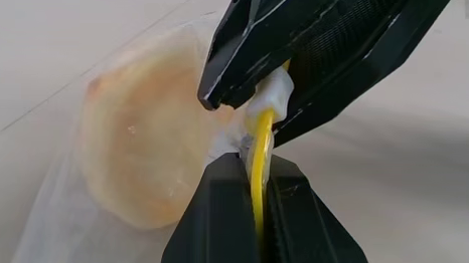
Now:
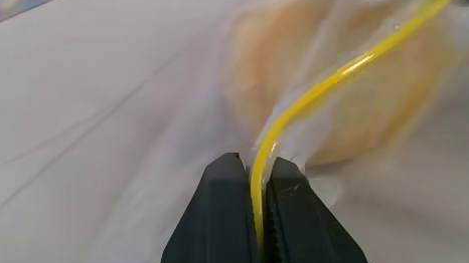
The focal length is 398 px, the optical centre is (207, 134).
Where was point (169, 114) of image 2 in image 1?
[5, 177]
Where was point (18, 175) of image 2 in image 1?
out of view
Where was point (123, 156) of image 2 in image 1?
out of view
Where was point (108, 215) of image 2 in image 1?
out of view
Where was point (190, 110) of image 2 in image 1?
[28, 173]
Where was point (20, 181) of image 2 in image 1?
out of view
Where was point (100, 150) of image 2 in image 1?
out of view
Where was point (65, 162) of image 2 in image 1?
out of view
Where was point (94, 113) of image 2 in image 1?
out of view
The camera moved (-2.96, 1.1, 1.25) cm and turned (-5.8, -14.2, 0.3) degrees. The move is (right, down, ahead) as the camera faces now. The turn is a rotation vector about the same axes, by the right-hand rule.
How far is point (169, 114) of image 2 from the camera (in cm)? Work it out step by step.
In image 1: (5, 177)
Lens distortion: small
With the camera's turn undone = (5, 177) rotated by (5.8, 14.2, -0.3) degrees = (118, 135)
Parallax in x = 118 − 169 = -51 px
Pixels from centre = 118 − 207 = -89 px
Depth = (focal length × move right − pixels from centre × move ahead) / parallax = (398 × (-2.96) − (-89) × 1.25) / (-51) = (-1178.08 − (-111.25)) / (-51) = -1066.83 / (-51) = 20.9 cm
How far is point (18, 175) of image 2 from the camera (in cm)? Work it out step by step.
In image 1: out of view, so can't triangulate
Depth by eye ≈ 18.3 cm
